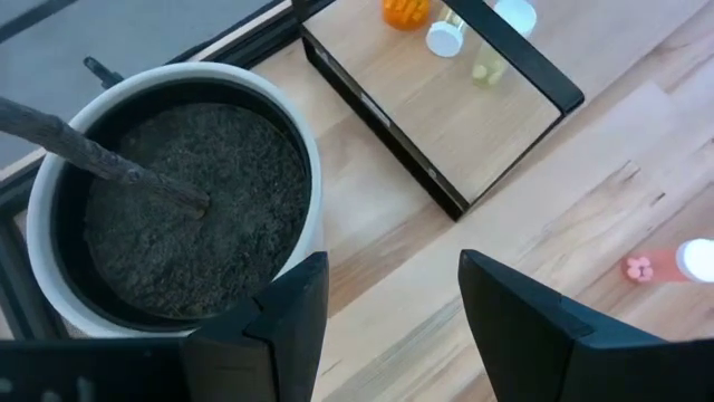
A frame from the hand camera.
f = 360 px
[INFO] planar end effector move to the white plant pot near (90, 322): left by 12.2 cm, then down by 4.1 cm
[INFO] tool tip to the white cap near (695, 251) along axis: 10.3 cm
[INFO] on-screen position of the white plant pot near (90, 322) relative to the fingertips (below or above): below
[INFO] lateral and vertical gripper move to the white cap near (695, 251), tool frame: right by 19.8 cm, then down by 4.8 cm
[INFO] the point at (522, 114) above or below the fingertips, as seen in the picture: above
